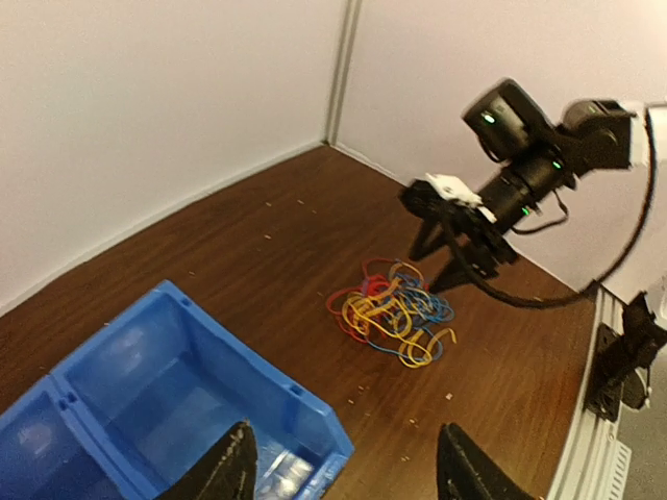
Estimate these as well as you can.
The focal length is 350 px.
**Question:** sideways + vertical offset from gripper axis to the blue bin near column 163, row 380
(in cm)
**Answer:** Left by 21.0 centimeters, down by 18.4 centimeters.

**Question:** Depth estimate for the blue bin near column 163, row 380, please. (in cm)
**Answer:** 35.2 centimeters.

